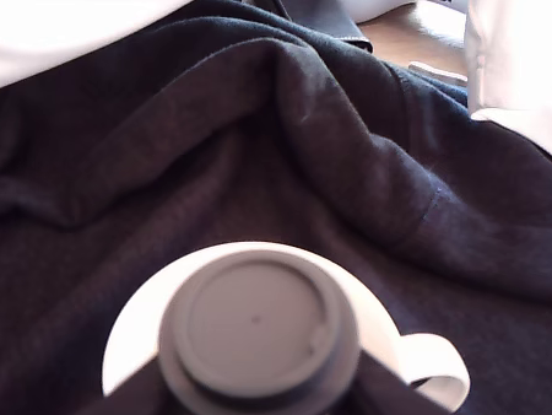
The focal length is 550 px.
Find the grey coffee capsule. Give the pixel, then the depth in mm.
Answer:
(260, 337), 85 mm

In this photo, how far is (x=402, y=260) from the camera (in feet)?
0.937

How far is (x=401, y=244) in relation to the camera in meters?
0.280

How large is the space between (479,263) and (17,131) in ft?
0.813

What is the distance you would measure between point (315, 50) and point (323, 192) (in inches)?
3.38

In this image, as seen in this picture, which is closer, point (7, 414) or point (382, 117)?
point (7, 414)

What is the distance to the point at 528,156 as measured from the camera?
1.012 feet

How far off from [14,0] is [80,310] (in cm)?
13.8

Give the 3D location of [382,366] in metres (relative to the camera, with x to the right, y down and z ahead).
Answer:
(0.020, 0.030, 0.107)

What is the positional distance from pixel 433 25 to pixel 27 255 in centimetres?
39.7

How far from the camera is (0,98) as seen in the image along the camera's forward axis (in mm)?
292

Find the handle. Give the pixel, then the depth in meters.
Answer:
[434,368], 0.169 meters

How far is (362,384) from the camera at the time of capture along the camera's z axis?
9.9cm

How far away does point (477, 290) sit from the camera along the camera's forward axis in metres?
0.277

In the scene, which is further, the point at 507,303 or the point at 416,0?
the point at 416,0

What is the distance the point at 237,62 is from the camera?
284mm

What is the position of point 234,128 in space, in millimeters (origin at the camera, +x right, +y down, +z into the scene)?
(-22, -43, 303)

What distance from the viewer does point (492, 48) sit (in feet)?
0.890

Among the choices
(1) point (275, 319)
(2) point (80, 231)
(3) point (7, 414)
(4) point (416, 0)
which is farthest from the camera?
(4) point (416, 0)
